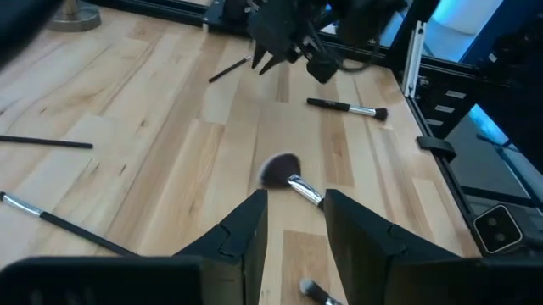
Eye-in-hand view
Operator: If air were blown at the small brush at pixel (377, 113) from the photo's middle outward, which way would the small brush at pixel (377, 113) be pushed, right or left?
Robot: right
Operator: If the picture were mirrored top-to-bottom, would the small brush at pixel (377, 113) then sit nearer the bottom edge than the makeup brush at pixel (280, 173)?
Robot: yes
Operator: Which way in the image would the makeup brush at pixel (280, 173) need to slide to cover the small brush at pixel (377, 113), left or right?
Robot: right
